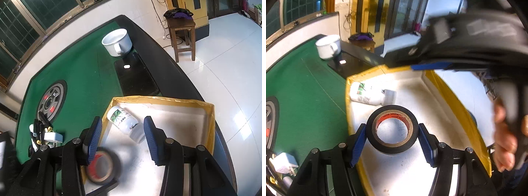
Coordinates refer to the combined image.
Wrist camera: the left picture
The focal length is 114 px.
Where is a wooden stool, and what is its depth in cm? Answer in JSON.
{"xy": [181, 29], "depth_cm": 82.1}
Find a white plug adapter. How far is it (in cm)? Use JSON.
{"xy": [53, 136], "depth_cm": 24.9}
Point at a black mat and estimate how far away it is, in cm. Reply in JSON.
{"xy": [135, 77], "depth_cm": 28.6}
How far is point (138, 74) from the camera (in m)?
0.285
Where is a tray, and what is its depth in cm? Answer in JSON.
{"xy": [157, 100], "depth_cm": 17.8}
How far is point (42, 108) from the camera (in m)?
0.409
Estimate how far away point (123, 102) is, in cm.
23.0
